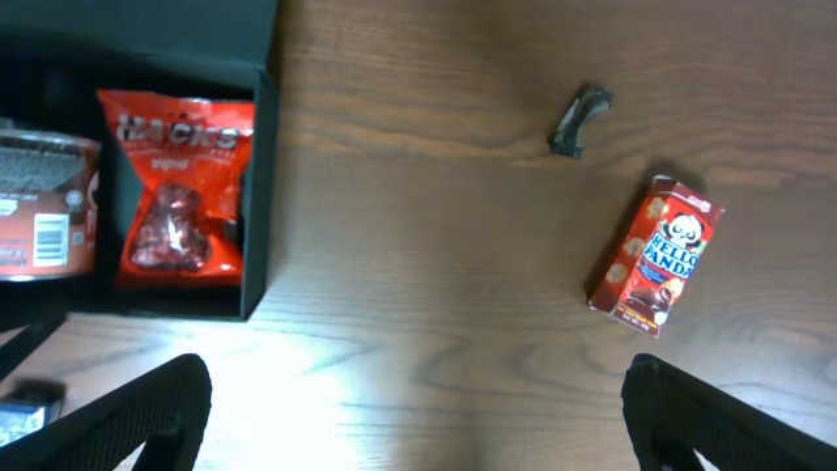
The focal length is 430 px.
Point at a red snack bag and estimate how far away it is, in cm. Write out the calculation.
Pixel: (185, 136)
Edge pixels: (175, 98), (175, 284)
Apparent span = 284 - 98 = 186 px
Physical span: about 14.3 cm
Depth = focal length * physical span / apparent span = 430 * 14.3 / 186 = 33.1 cm
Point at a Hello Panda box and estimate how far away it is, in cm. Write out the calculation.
Pixel: (651, 267)
Edge pixels: (622, 321), (692, 190)
Apparent span = sqrt((692 - 622)^2 + (321 - 190)^2) = 149 px
Physical span: about 14.1 cm
Depth = focal length * physical span / apparent span = 430 * 14.1 / 149 = 40.7 cm
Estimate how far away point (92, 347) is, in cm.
36.4
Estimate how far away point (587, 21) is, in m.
0.414
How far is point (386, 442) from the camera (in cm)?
41.8
